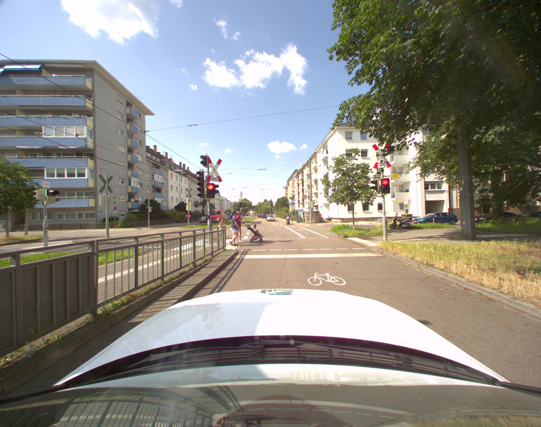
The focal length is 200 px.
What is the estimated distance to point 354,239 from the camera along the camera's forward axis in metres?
11.1

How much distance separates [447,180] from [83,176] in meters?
47.2

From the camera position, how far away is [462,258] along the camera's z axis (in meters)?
5.02

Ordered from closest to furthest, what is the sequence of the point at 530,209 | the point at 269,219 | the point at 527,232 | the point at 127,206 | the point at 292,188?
1. the point at 527,232
2. the point at 530,209
3. the point at 127,206
4. the point at 269,219
5. the point at 292,188

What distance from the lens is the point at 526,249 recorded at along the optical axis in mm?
5880

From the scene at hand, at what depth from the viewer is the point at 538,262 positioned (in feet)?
15.4

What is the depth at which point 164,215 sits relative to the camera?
39.6 meters

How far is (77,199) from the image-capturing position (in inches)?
1069

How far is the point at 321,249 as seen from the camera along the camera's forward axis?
8388 mm

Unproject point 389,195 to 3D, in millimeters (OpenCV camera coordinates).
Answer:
(17826, -2514, 31380)

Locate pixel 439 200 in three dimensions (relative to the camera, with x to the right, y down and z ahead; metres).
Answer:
(24.38, -1.71, 29.90)

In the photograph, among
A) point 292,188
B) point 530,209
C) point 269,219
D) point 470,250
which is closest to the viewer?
point 470,250

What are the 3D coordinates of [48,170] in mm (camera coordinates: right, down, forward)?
(-30211, -5530, 27125)

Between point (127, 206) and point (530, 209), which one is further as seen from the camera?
point (127, 206)

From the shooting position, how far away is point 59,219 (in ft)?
94.4

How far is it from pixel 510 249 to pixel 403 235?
19.2ft

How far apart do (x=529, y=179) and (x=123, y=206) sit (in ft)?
147

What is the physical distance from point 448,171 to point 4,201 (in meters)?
33.4

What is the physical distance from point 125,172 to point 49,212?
11.1 meters

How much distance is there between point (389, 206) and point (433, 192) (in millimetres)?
5716

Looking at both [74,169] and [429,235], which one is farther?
[74,169]

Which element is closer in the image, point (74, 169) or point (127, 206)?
point (74, 169)

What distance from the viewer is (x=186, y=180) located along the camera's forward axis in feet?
213
